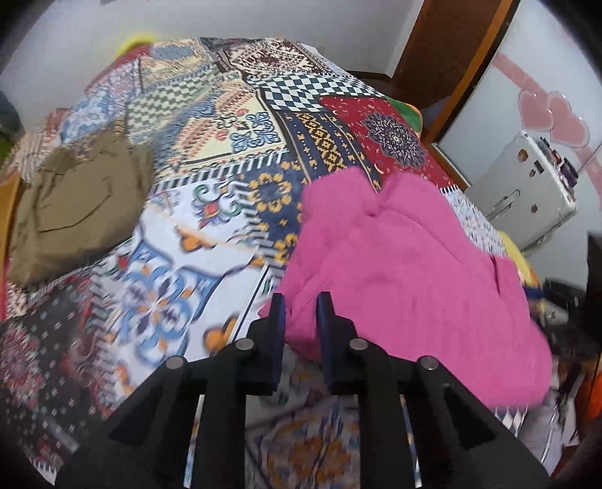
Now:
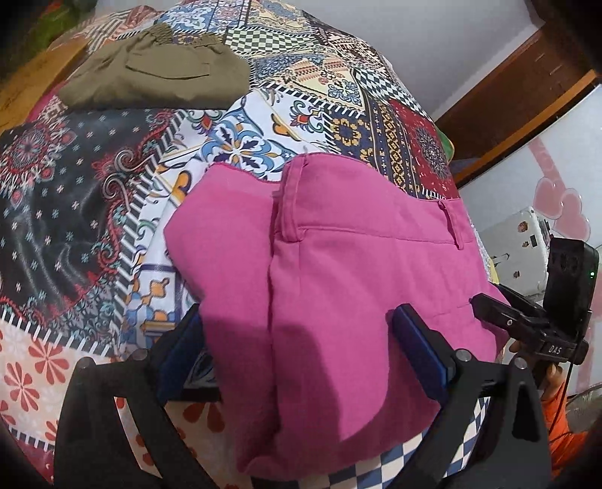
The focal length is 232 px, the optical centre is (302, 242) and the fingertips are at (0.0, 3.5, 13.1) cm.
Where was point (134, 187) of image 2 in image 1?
[100, 368]
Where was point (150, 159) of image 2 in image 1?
[97, 335]
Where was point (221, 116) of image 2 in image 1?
[129, 257]
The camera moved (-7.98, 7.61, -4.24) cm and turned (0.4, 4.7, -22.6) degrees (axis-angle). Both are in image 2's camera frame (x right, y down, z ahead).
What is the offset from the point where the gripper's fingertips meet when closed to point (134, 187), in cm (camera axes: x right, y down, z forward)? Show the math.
Match in image 1: (100, 368)
Lens distortion: too large to triangulate
Depth ≈ 14.2 cm
Right of the camera ≈ -13.1 cm
Down from the camera ≈ -4.3 cm
Offset = (right, down, depth) − fingertips = (-13.1, -4.3, 14.2) − (0.0, 3.5, 13.1) = (-13.1, -7.8, 1.1) cm
Between the fingers? no
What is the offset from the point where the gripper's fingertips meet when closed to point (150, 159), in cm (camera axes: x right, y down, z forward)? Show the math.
Match in image 1: (97, 335)
Lens distortion: too large to triangulate
Depth ≈ 15.6 cm
Right of the camera ≈ -12.9 cm
Down from the camera ≈ -7.1 cm
Offset = (right, down, depth) − fingertips = (-12.9, -7.1, 15.6) − (0.0, 3.5, 13.1) = (-12.9, -10.6, 2.5) cm
Between the fingers? no
